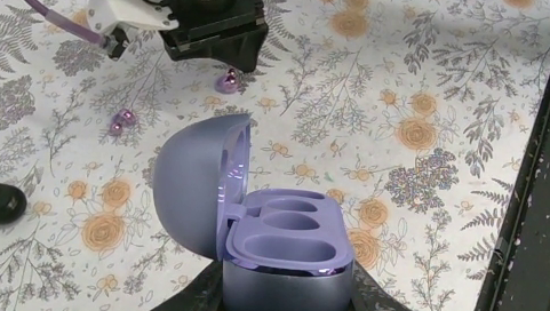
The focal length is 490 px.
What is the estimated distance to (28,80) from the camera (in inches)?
22.37

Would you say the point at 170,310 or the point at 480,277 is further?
the point at 480,277

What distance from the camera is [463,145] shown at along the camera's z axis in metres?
0.503

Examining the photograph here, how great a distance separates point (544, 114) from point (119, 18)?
1.445 feet

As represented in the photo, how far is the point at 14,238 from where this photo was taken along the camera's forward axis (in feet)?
1.511

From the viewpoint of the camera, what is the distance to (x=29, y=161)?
50.8 centimetres

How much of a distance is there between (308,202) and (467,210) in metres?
0.378

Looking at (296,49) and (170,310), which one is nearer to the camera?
(170,310)

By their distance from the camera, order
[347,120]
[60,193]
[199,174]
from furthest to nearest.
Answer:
[347,120]
[60,193]
[199,174]

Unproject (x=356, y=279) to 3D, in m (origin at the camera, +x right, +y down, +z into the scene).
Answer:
(0.019, 0.030, 0.114)

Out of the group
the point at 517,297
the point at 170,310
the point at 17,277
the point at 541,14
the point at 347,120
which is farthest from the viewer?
the point at 541,14

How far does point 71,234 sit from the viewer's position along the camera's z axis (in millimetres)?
461

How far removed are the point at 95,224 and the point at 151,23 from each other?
7.53 inches

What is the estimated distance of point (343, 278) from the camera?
0.317 feet

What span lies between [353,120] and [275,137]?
0.282ft

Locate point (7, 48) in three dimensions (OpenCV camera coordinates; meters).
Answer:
(-0.311, -0.123, 0.596)

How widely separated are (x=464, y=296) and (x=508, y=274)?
47 millimetres

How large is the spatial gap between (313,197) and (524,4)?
601 millimetres

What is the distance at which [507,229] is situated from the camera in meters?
0.451

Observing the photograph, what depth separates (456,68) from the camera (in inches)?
22.14

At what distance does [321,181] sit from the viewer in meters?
0.485

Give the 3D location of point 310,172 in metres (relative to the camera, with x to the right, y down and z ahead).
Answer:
(0.036, 0.017, 0.491)

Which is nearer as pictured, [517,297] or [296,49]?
[517,297]
